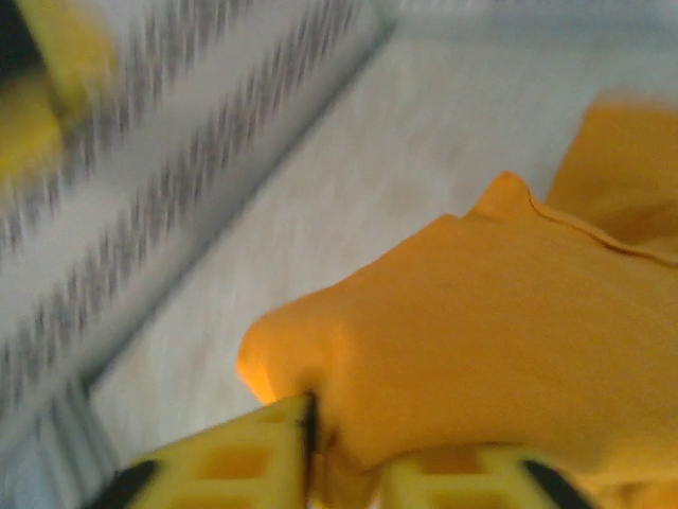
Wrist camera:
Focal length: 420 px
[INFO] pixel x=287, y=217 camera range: 55.3 centimetres
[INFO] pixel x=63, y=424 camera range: 54.5 centimetres
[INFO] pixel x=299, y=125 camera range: 66.2 centimetres
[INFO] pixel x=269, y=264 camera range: 52.3 centimetres
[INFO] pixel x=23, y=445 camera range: 55.7 centimetres
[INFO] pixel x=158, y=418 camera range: 47.7 centimetres
